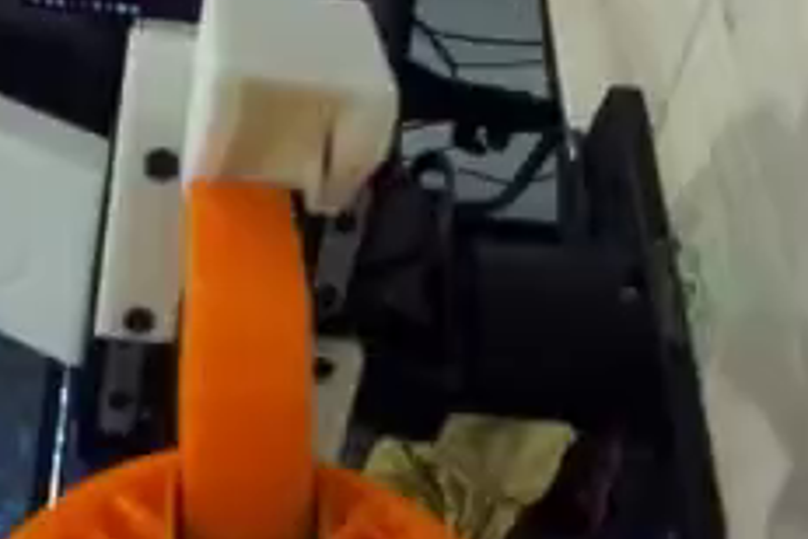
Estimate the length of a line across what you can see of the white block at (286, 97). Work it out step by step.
True size ≈ 3.5 cm
Opposite edges: (195, 83), (395, 114)
Apparent size = √((395 - 195)² + (114 - 83)²) = 202 px
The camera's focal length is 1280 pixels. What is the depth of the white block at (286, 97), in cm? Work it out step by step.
Depth = focal length × true size / apparent size = 1280 × 3.5 / 202 = 22.2 cm
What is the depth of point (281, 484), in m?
0.180
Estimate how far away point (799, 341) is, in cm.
35.6
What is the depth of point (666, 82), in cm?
46.5
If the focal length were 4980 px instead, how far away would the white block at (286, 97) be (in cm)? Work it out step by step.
Depth = focal length × true size / apparent size = 4980 × 3.5 / 202 = 86.3 cm
